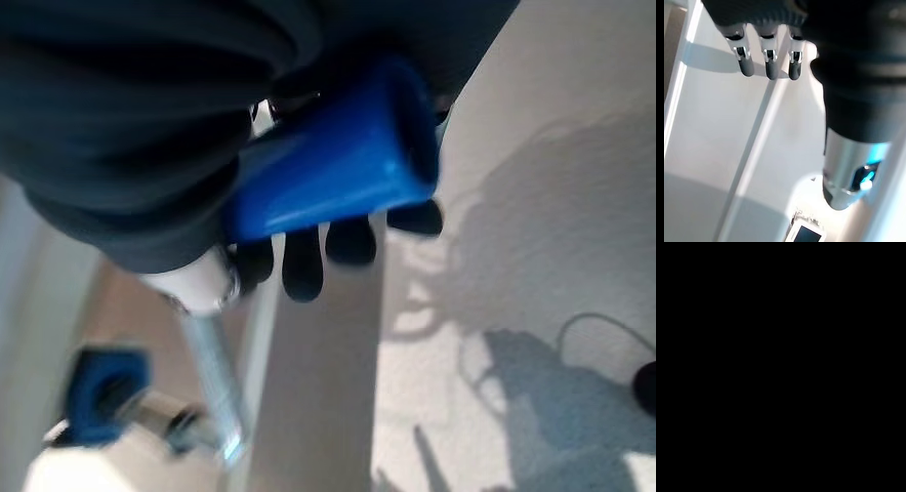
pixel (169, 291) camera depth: 99 millimetres
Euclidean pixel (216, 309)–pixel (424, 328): 363 millimetres
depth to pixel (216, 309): 116 millimetres
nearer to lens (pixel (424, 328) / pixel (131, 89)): pixel (131, 89)
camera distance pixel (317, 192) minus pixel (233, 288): -34 millimetres
